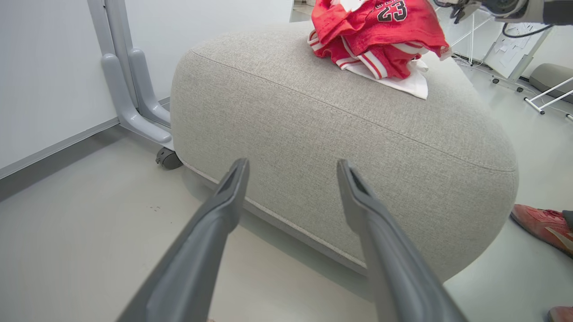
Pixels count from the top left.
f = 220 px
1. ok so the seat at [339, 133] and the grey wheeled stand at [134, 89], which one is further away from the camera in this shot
Out of the seat at [339, 133] and the grey wheeled stand at [134, 89], the one further from the camera is the grey wheeled stand.
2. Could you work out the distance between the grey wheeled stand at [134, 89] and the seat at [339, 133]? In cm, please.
Measured in 3D, the distance from the grey wheeled stand at [134, 89] to the seat at [339, 133] is 56.0 centimeters.
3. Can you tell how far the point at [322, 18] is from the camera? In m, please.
From the viewpoint of this photo, the point at [322, 18] is 0.293 meters away.
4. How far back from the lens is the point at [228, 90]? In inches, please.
The distance from the camera to the point at [228, 90] is 12.2 inches.
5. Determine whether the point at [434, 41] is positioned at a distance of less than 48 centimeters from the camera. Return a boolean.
true
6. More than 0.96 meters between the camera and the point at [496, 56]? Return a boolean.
true
